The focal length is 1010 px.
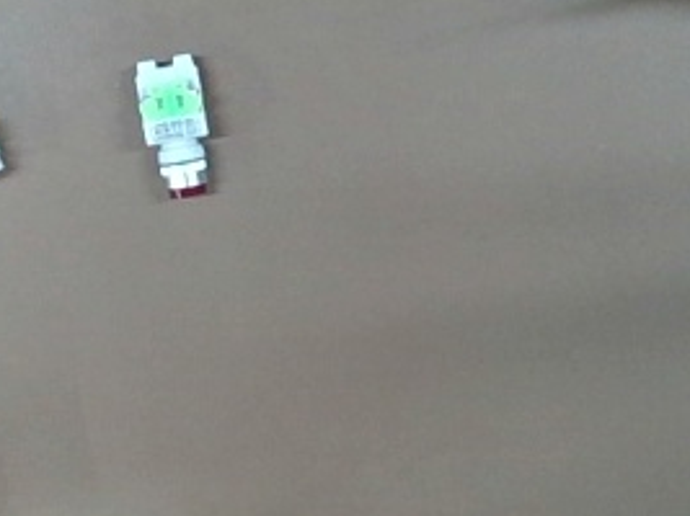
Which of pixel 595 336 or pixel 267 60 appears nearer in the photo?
pixel 267 60

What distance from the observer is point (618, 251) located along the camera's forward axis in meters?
0.656

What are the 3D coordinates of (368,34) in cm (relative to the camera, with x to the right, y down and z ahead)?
(1.3, -13.6, 61.5)

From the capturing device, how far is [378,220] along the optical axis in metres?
0.634

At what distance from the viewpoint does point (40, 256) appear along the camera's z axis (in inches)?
24.10

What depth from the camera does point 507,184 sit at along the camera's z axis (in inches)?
25.21

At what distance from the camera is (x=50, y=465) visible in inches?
25.01

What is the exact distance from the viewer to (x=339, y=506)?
0.663 m

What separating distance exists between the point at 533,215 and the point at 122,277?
0.261 m

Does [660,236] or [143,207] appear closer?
[143,207]

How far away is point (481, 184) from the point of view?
0.638 meters

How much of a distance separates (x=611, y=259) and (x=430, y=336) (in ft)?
0.406

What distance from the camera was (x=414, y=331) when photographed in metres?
0.649

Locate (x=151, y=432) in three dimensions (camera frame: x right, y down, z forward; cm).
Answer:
(-12.5, 11.3, 63.9)

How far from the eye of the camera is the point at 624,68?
63.7 centimetres

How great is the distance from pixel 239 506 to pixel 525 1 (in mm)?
367

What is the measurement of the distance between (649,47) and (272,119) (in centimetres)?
23.5

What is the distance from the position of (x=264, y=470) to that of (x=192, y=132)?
0.226m

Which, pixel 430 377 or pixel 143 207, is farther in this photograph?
pixel 430 377

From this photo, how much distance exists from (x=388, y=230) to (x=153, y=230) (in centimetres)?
14.7

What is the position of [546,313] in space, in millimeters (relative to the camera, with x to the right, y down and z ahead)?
(126, 35, 657)
